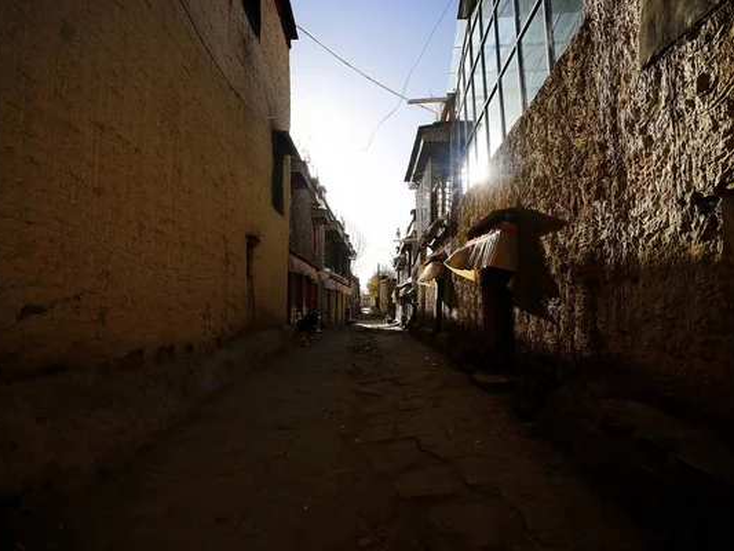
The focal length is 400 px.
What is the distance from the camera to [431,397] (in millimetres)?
6101

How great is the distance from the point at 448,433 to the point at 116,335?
3588 mm

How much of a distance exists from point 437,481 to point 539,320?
319cm

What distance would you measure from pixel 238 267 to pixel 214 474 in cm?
496

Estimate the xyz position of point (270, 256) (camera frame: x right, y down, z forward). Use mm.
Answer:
(-2498, -480, 10195)

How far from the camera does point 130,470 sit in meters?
3.11

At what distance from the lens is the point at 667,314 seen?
317cm

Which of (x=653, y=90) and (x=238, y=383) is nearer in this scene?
(x=653, y=90)

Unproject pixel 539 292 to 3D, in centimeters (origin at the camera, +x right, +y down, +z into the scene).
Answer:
(226, 23, 538)

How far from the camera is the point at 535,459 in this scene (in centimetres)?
361

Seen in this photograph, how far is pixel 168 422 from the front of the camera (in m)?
4.03

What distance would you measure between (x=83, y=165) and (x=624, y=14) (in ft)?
16.4

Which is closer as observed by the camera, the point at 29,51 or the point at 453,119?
the point at 29,51

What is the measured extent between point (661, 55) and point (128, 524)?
502cm

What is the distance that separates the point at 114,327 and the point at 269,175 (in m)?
6.94

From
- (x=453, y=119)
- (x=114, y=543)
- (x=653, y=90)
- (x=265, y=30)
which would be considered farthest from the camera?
(x=453, y=119)

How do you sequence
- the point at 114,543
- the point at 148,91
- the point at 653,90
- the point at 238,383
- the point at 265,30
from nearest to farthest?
the point at 114,543 → the point at 653,90 → the point at 148,91 → the point at 238,383 → the point at 265,30

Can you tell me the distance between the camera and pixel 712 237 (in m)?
2.73

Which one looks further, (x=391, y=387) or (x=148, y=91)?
(x=391, y=387)

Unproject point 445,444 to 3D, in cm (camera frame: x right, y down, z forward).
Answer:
(78, 170, 407)

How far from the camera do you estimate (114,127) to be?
3.80 metres

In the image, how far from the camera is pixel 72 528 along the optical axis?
232 cm

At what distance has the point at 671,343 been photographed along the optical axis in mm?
3097
